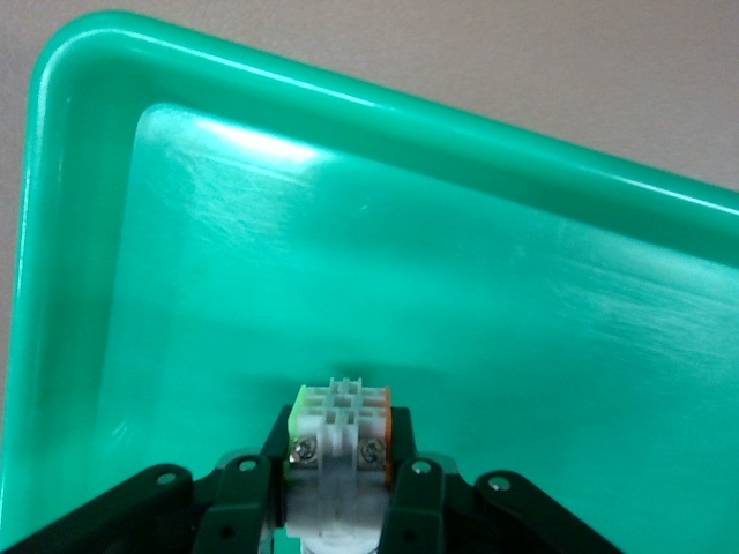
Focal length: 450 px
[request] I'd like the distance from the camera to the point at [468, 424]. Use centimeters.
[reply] 18.1 cm
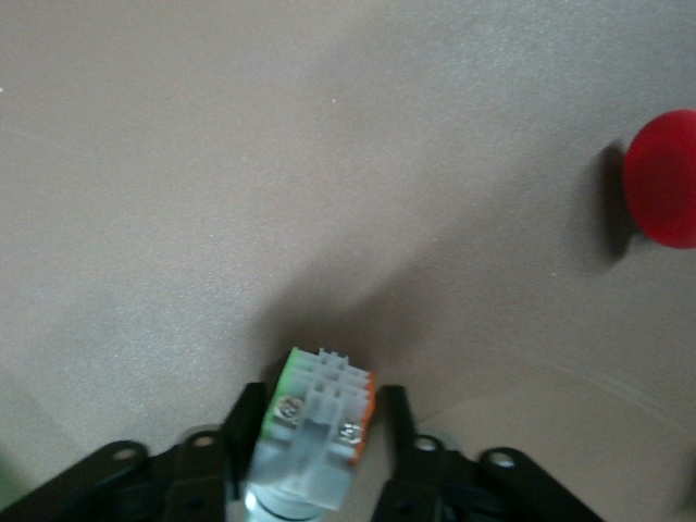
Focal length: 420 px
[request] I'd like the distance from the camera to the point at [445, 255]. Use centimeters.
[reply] 14.5 cm
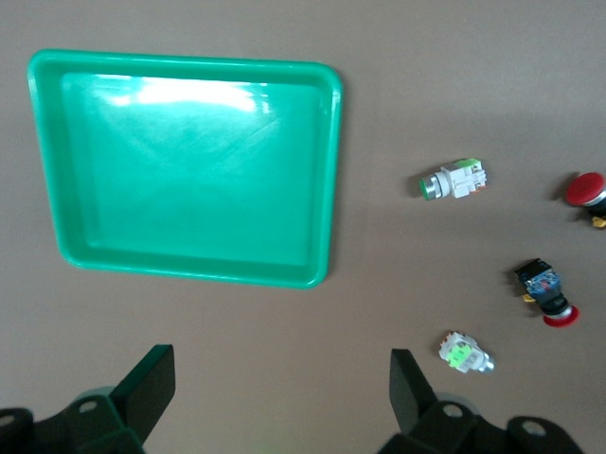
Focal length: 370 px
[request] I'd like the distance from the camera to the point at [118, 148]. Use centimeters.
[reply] 43.2 cm
